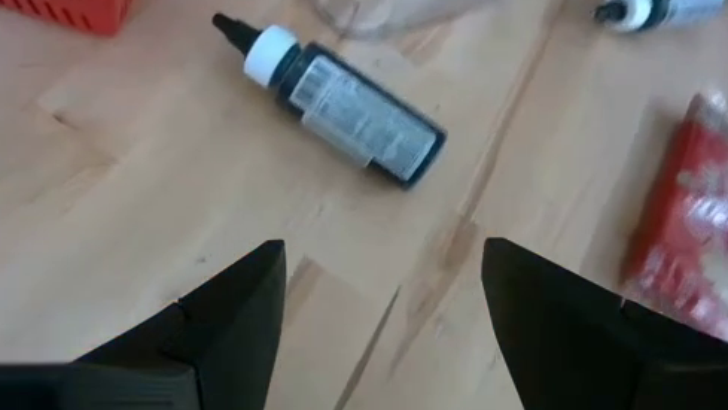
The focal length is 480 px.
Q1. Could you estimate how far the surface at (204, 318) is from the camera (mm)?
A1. 69

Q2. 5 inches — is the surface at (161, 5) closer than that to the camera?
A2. nope

